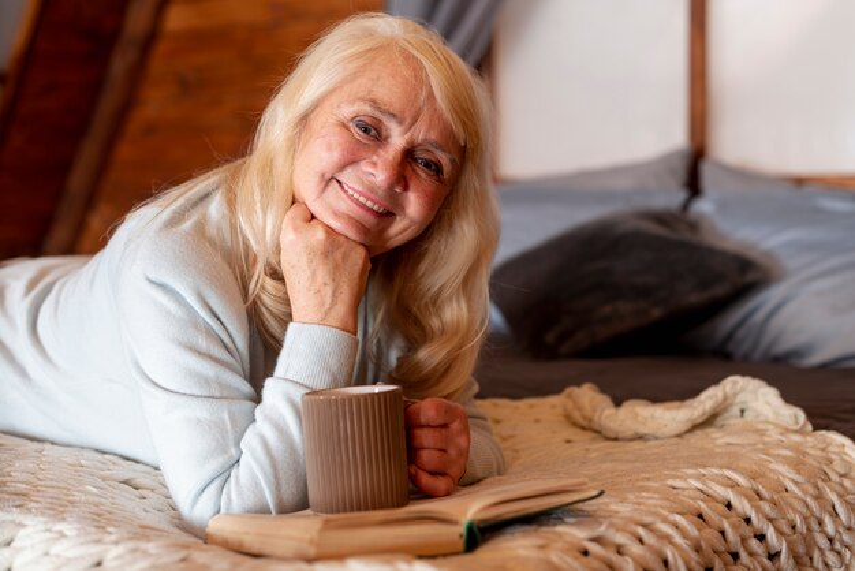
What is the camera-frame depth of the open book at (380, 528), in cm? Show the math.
Opposite edges: (208, 540), (601, 493)
Physical span across the view ≈ 32.9 cm
Apparent span = √((601 − 208)² + (540 − 493)²) = 396 px
Focal length ≈ 1140 px
Depth = focal length × physical span ÷ apparent span = 1140 × 32.9 ÷ 396 = 94.7 cm
